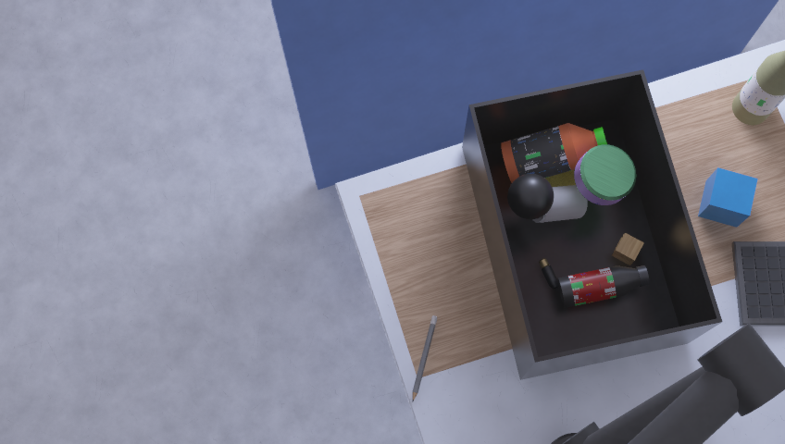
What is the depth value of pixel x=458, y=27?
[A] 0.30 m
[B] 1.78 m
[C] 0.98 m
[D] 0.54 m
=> [B]
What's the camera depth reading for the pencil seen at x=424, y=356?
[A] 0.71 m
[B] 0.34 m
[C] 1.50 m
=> [C]
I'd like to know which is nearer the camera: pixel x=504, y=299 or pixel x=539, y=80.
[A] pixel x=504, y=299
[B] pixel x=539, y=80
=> [A]
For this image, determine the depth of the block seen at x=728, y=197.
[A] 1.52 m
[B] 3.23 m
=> [A]
